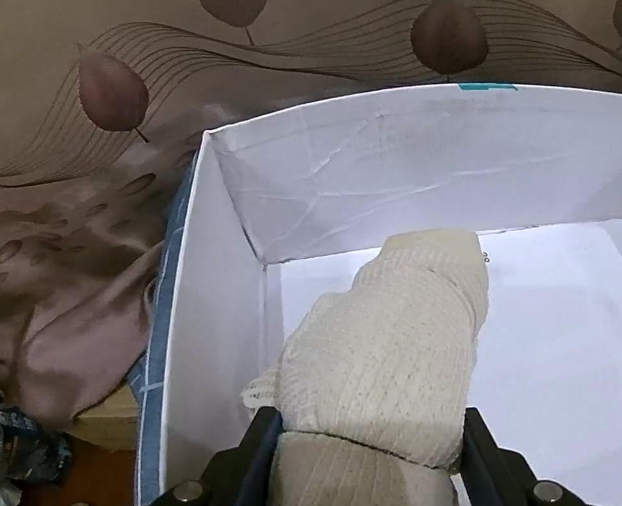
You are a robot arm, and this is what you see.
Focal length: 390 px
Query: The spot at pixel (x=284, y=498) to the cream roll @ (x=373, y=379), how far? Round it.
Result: The distance is about 0.04 m.
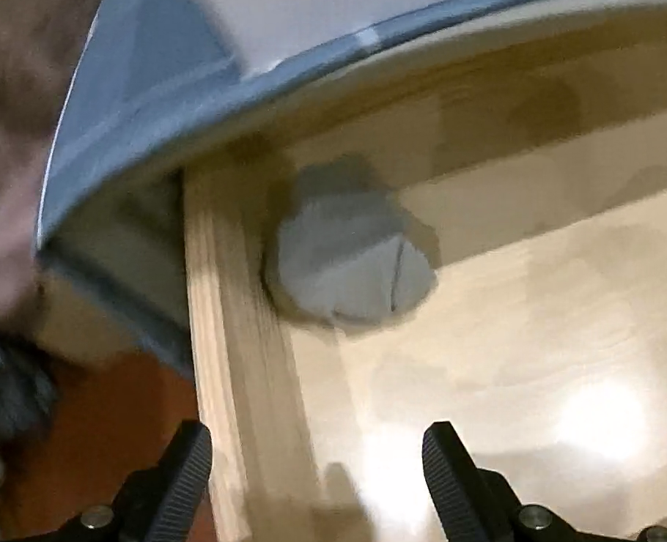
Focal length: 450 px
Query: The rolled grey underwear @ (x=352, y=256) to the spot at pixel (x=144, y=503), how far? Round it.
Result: The distance is about 0.15 m.
